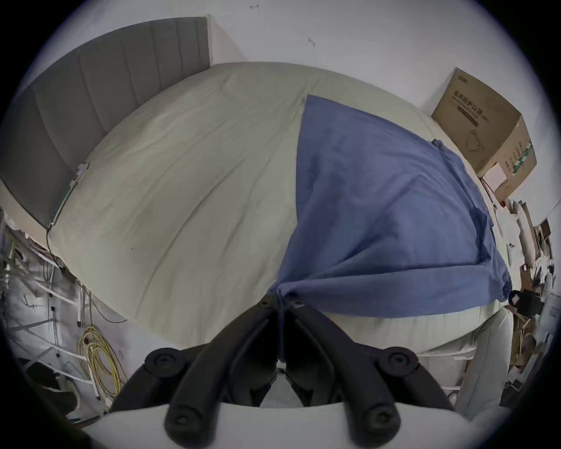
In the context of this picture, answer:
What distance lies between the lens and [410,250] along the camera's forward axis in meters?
0.167

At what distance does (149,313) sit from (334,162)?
28.9 centimetres

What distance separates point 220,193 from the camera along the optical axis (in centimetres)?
17.7

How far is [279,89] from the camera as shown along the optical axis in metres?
0.352

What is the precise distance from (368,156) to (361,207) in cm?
11.3

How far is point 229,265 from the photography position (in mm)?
146

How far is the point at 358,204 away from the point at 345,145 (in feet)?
0.384

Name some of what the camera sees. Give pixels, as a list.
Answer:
- grey headboard (91,100)

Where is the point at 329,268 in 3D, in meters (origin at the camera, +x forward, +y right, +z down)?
(0.155, 0.047, 0.042)

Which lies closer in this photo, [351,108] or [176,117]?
[176,117]

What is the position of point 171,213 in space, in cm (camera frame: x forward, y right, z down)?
(16.1, -12.2, -1.3)

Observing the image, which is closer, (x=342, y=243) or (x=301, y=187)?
(x=342, y=243)

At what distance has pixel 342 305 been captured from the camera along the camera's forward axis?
0.143 m

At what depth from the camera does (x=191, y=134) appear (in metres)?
0.229

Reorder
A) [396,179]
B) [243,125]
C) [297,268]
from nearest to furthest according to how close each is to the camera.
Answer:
[297,268] → [396,179] → [243,125]

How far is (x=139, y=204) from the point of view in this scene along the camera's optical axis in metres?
0.162

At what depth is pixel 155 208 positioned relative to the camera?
161 mm

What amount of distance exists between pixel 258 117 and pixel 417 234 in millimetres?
319
